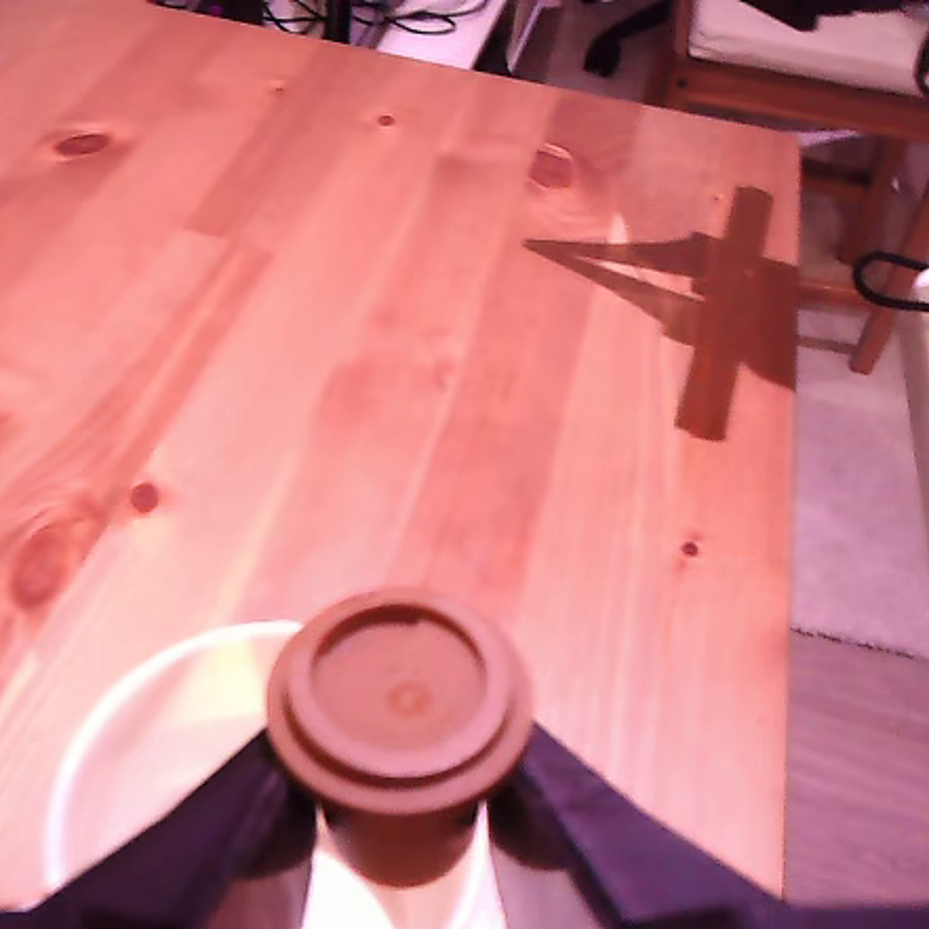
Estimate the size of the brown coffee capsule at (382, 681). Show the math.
Real size ≈ 2.8 cm
Endpoints: (333, 607), (471, 814)
Size in the image = √((471 − 333)² + (814 − 607)²) = 249 px
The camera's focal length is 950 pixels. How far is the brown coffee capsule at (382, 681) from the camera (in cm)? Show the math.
Distance from the camera = focal length × real size ÷ size in the image = 950 × 2.8 ÷ 249 = 10.7 cm
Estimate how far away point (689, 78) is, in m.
1.198
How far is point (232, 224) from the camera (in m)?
0.433
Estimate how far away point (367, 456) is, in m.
0.350
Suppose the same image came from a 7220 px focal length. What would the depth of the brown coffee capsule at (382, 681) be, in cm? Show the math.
Distance from the camera = focal length × real size ÷ size in the image = 7220 × 2.8 ÷ 249 = 81.2 cm
